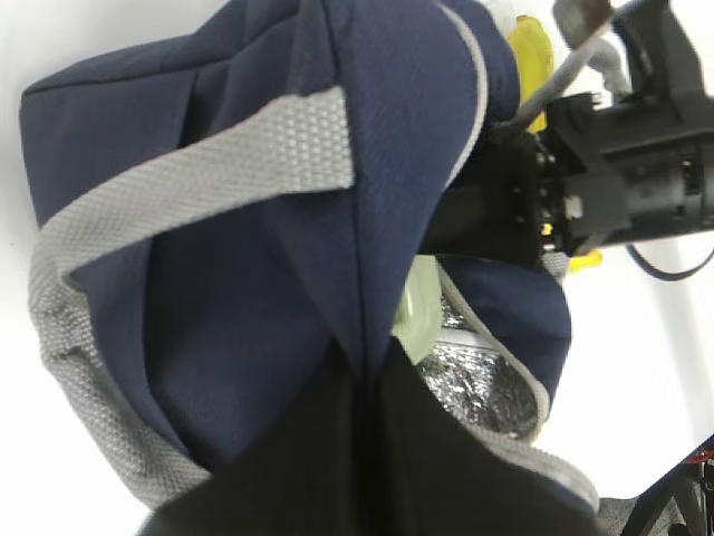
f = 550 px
Give me the depth of the grey strap handle at x=191, y=180. Use millimetres. Leave out the unit.
=> 102
camera to point x=693, y=331 distance pls
Use millimetres. Leave out the unit.
=> 503
depth from camera for point x=661, y=367
Use millimetres. Leave out the unit.
=> 483
How far does the camera sit from point x=399, y=427 in millimetres? Leave out the unit.
=> 81
How far back from the lens is point x=264, y=122 in millimetres? Leave out the unit.
=> 95
From where this photo was taken, how far away is point x=194, y=169 in millimetres? Leave out the unit.
=> 101
Distance of point x=704, y=401 from camera < 200 mm? (Y/N)
=> N
